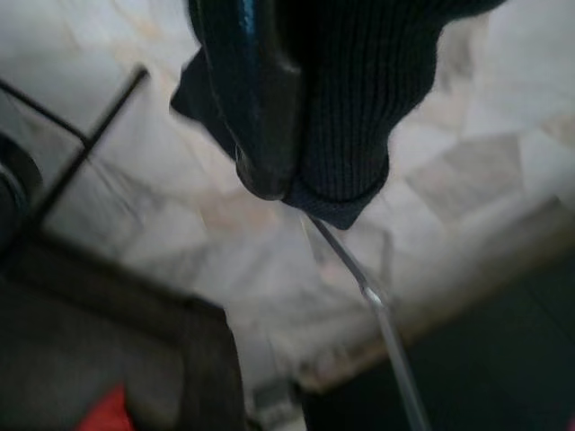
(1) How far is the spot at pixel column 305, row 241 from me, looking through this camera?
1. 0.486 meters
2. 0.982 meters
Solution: 2
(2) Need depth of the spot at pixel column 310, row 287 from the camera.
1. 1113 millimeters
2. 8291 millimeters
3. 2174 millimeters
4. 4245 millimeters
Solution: 1
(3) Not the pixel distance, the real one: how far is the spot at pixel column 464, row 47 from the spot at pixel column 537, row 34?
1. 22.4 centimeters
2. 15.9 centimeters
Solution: 2
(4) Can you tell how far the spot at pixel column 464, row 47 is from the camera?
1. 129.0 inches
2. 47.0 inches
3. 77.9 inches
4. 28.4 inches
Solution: 4
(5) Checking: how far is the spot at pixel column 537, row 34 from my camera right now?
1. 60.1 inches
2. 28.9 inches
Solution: 2
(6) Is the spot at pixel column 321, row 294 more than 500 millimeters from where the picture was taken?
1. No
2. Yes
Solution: 2
